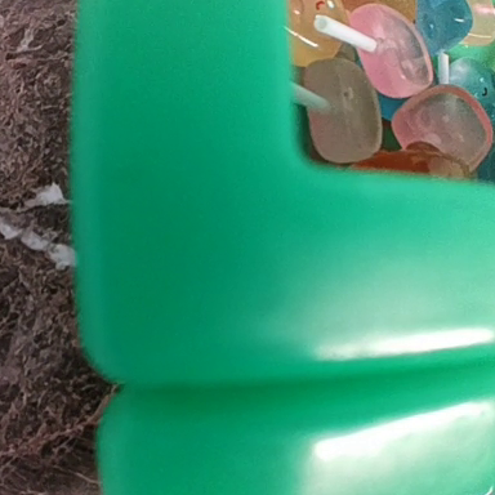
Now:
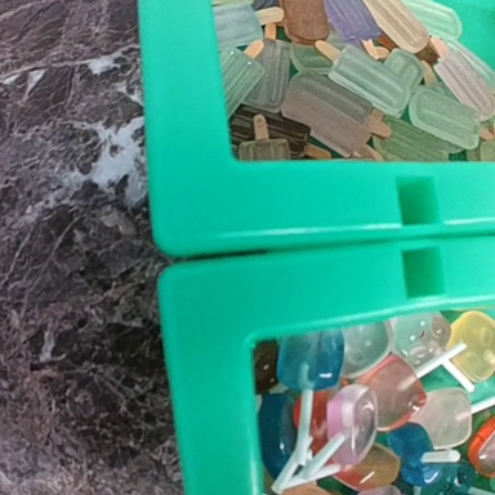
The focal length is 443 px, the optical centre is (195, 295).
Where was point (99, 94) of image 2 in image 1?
out of view
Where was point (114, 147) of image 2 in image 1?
out of view
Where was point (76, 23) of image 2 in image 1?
out of view
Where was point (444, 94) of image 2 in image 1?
out of view
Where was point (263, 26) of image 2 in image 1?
out of view
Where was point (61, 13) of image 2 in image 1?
out of view
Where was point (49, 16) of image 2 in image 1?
out of view
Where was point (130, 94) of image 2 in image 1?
out of view
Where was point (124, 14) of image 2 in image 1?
out of view
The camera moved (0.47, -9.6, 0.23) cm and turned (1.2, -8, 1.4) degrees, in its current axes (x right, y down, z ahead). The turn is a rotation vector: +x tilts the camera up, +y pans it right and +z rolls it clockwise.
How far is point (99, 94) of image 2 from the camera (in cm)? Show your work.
Match in image 1: out of view, so can't triangulate
Estimated depth ≈ 13.0 cm
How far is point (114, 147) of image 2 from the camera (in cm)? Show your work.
Match in image 1: out of view, so can't triangulate
Estimated depth ≈ 13.1 cm
